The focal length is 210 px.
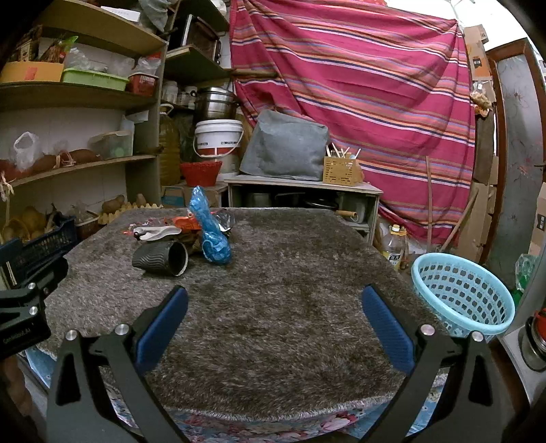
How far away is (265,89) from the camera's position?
117.4 centimetres

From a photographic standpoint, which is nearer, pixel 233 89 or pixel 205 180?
pixel 205 180

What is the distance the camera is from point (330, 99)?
1.13 metres

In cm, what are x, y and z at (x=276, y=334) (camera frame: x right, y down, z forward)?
(0.2, 12.2, 20.9)

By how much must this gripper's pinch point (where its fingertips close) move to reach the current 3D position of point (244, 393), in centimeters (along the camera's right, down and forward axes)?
(-2.7, 11.2, 0.9)

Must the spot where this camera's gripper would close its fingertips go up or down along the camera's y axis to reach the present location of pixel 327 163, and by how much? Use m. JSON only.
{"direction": "up", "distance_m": 0.324}

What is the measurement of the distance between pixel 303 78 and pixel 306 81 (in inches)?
1.26

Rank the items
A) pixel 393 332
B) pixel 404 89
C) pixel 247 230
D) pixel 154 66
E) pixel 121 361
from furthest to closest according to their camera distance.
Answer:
pixel 404 89 → pixel 154 66 → pixel 247 230 → pixel 393 332 → pixel 121 361

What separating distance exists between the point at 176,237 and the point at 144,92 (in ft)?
2.80

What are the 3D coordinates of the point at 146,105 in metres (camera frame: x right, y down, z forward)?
(-0.661, -0.613, 0.810)

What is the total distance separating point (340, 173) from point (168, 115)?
1059mm

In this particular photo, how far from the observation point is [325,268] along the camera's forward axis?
0.34m

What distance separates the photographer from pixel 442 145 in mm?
1087

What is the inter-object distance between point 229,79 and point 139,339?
5.301ft

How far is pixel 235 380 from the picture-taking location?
0.493 feet

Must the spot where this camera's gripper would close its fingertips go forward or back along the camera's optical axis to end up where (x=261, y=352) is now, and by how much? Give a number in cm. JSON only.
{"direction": "forward", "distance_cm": 5.4}

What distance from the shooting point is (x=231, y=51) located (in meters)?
1.13

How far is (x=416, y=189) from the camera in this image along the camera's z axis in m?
1.22

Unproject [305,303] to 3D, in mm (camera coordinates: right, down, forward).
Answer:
(42, 106, 262)

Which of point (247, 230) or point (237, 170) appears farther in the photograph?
point (237, 170)

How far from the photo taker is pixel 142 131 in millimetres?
858

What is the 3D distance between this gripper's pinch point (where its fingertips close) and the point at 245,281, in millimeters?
193

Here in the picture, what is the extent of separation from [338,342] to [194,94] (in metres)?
1.43

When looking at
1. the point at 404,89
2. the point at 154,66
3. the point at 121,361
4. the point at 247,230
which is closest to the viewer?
the point at 121,361

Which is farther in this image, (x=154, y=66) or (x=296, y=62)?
(x=296, y=62)

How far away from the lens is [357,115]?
44.78 inches

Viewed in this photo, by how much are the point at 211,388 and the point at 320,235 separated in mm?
400
